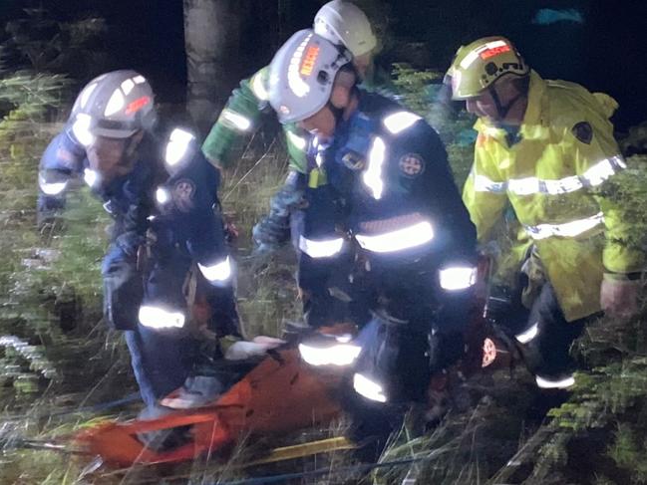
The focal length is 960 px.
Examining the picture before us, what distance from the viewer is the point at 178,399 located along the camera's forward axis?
419 cm

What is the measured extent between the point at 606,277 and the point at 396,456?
47.7 inches

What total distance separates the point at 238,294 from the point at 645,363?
2.20 metres

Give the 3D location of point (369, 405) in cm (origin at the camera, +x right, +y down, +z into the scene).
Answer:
(21, 73, 428)

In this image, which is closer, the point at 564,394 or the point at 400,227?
the point at 400,227

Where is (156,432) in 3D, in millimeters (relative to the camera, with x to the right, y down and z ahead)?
(-719, 817, 4105)

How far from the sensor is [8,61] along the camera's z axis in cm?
698

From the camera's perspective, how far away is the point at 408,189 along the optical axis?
3688 millimetres

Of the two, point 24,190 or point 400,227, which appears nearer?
point 400,227

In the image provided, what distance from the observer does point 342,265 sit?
4703 millimetres

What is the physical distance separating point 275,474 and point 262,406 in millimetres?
320

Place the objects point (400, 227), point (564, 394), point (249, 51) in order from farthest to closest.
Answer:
point (249, 51), point (564, 394), point (400, 227)

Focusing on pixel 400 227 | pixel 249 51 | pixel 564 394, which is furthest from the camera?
pixel 249 51

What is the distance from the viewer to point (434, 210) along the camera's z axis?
3.75 m

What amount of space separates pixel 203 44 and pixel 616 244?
2.70 metres

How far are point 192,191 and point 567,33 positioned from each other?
4760mm

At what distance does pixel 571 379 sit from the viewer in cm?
449

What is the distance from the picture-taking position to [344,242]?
465cm

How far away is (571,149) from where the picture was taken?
400cm

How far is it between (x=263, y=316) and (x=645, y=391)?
6.84 ft

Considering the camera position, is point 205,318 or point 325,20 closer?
point 205,318

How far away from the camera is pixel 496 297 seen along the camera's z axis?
472 cm

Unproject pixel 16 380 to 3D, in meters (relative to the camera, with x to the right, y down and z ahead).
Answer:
(-1.39, 0.63, 4.34)
